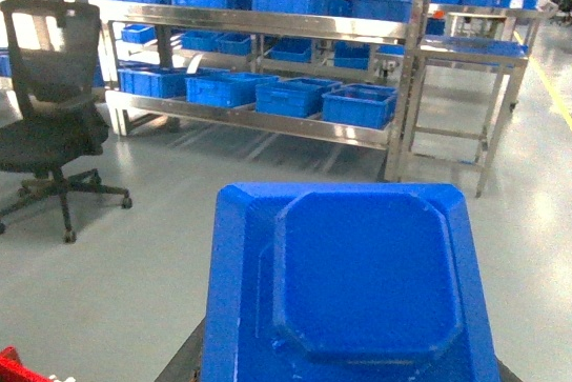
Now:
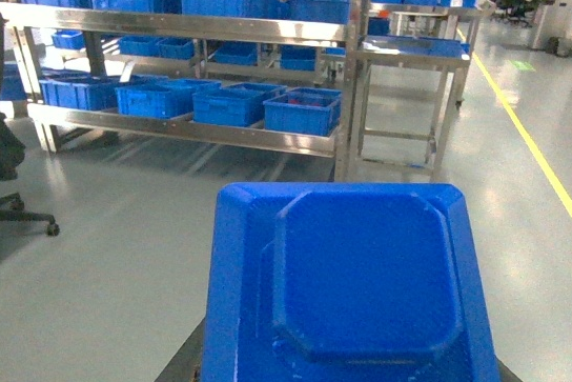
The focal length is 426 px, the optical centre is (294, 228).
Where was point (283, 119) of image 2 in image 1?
[340, 111]
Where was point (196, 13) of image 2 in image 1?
[265, 9]
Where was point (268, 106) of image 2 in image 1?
[327, 99]
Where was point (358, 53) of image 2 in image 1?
[417, 50]
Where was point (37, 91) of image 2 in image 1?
[114, 79]
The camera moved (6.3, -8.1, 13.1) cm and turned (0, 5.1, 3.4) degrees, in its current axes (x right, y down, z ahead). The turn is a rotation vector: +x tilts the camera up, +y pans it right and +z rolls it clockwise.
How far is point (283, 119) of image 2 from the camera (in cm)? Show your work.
Match in image 1: (340, 111)
Lens distortion: small
Corrected for the turn = (340, 111) rotated by (0, -5.1, -3.4) degrees = (295, 110)
Disparity in x = 295 − 283 = 12 px
Pixels from centre = 295 − 294 = 1 px
Depth = (focal length × move right − pixels from centre × move ahead) / disparity = (426 × 6.3 − 1 × 13.1) / 12 = (2683.8 − 13.1) / 12 = 2670.7 / 12 = 222.6 cm
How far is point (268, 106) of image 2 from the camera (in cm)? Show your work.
Match in image 1: (327, 99)
Lens distortion: small
Corrected for the turn = (327, 99) rotated by (0, -5.1, -3.4) degrees = (281, 99)
Disparity in x = 281 − 268 = 13 px
Pixels from centre = 281 − 294 = -13 px
Depth = (focal length × move right − pixels from centre × move ahead) / disparity = (426 × 6.3 − (-13) × 13.1) / 13 = (2683.8 − (-170.3)) / 13 = 2854.1 / 13 = 219.5 cm
